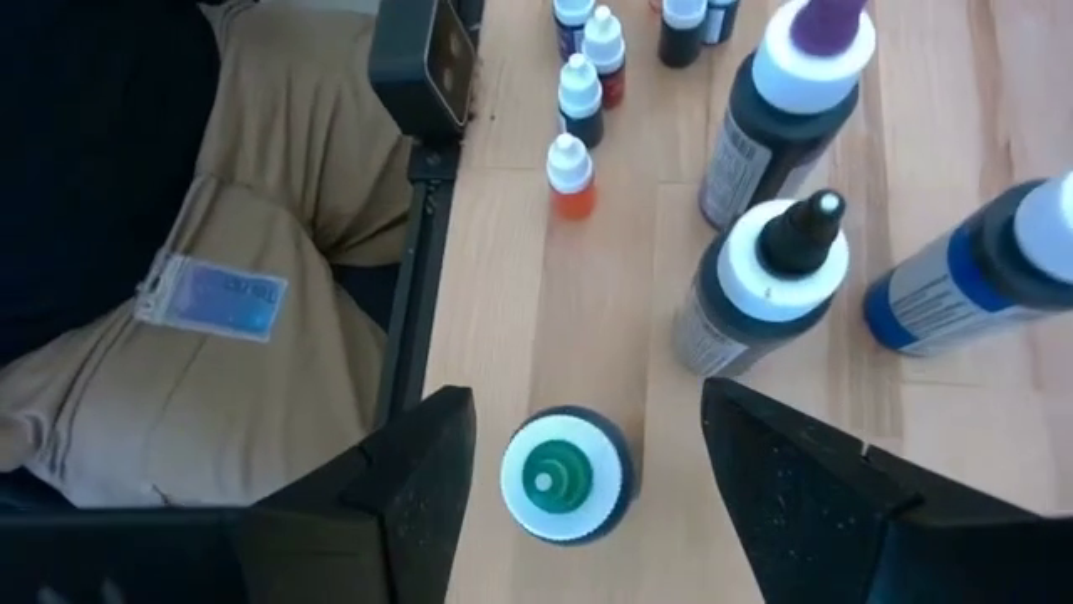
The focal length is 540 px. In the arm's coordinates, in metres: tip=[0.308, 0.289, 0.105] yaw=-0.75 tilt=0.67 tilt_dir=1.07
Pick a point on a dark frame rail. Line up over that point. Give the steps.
Dark frame rail: at (419, 200)
Spot straight below the gripper: (621, 430)
Offset right in the picture ~ -0.087 m
Offset up in the picture ~ 0.104 m
Picture right, in the arm's axes = (cos(yaw), sin(yaw)) = (cos(-0.75), sin(-0.75)) = (0.732, -0.682)
Picture up, in the arm's axes = (-sin(yaw), cos(yaw)) = (0.682, 0.732)
Move = offset right * picture right + offset up * picture up = -0.087 * (0.732, -0.682) + 0.104 * (0.682, 0.732) = (0.007, 0.135) m
Target = tip + move = (0.308, 0.289) + (0.007, 0.135) = (0.315, 0.424) m
Distance to move = sqrt(0.007**2 + 0.135**2) = 0.135 m
Lined up already (within 0.02 m)? 0.135 >= 0.02, so no
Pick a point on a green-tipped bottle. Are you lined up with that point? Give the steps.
Green-tipped bottle: at (567, 475)
Spot straight below the gripper: (621, 430)
Offset right in the picture ~ -0.008 m
Offset up in the picture ~ -0.015 m
Picture right, in the arm's axes = (cos(yaw), sin(yaw)) = (cos(-0.75), sin(-0.75)) = (0.732, -0.682)
Picture up, in the arm's axes = (-sin(yaw), cos(yaw)) = (0.682, 0.732)
Move = offset right * picture right + offset up * picture up = -0.008 * (0.732, -0.682) + (-0.015) * (0.682, 0.732) = (-0.016, -0.006) m
Target = tip + move = (0.308, 0.289) + (-0.016, -0.006) = (0.292, 0.283) m
Distance to move = sqrt((-0.016)**2 + (-0.006)**2) = 0.017 m
Lined up (within 0.02 m)? 0.017 < 0.02, so yes
